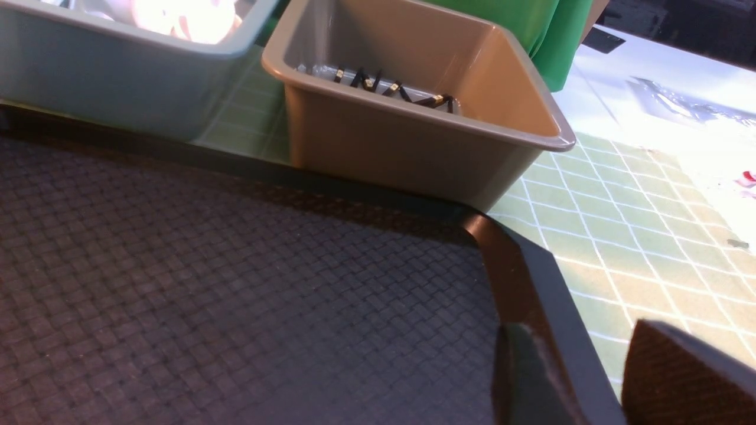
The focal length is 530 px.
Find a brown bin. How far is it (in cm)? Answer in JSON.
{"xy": [381, 140], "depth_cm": 38.3}
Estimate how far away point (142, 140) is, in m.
0.386
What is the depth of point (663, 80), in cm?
94.8
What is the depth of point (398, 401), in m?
0.269
